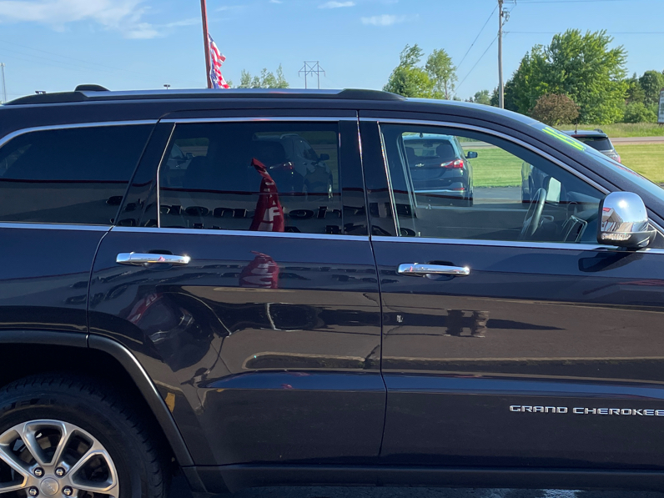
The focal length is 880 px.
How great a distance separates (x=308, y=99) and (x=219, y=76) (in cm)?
2308

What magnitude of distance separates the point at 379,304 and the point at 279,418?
592mm

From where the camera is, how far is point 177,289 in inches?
132

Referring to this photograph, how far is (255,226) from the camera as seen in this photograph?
3.40 meters

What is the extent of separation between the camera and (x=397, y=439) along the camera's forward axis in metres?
3.29

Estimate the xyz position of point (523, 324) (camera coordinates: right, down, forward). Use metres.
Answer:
(0.70, 0.28, 3.15)

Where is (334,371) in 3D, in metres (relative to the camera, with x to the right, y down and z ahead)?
(0.01, 0.46, 3.27)

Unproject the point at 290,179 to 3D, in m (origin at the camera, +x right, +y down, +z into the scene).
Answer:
(-0.15, -0.27, 3.44)

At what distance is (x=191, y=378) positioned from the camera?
11.0ft

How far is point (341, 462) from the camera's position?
3370 millimetres

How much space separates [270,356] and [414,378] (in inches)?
21.4

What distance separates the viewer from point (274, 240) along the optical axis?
11.0ft

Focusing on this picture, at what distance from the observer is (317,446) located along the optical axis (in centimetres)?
335

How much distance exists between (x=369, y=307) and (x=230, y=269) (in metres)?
0.54

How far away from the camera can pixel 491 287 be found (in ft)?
10.3

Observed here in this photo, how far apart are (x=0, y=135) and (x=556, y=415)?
2.47m

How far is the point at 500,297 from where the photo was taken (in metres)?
3.15

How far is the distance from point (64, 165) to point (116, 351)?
79 cm

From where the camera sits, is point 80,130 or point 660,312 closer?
point 660,312
